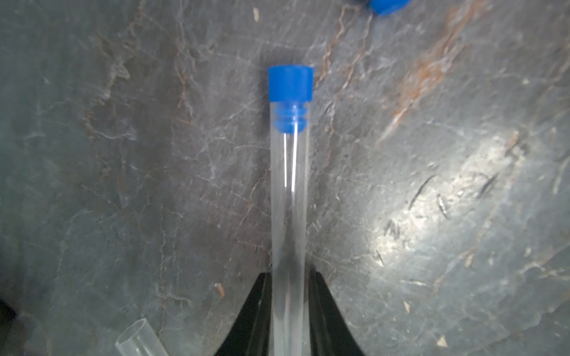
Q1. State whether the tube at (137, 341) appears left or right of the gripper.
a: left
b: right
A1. a: left

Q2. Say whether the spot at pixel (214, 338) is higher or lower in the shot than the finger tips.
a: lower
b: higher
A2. a: lower

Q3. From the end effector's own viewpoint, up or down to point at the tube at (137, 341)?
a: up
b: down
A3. b: down

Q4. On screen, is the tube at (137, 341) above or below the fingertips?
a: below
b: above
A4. a: below

